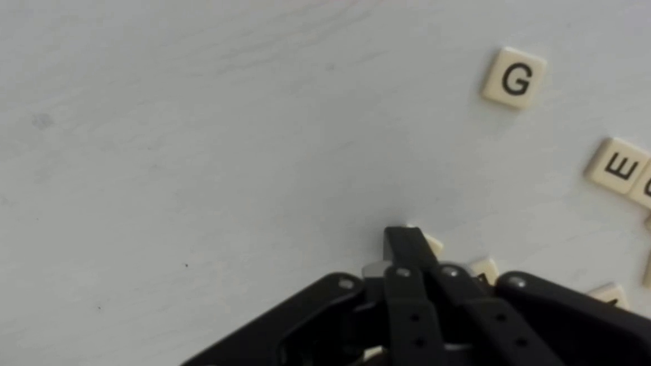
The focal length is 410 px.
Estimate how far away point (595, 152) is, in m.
0.165
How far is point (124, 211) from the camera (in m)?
0.170
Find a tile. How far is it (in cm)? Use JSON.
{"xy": [511, 85], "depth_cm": 15.4}
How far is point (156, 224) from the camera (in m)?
0.171
